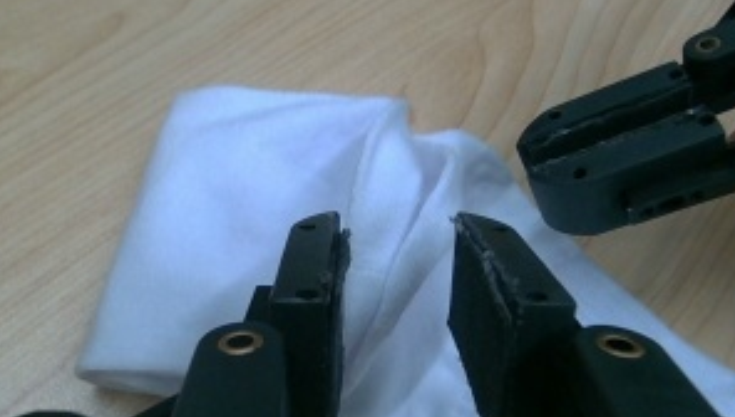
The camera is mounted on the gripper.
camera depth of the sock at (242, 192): 11.4cm.
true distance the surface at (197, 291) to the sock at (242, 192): 2.3cm.
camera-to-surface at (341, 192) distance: 11.7cm.
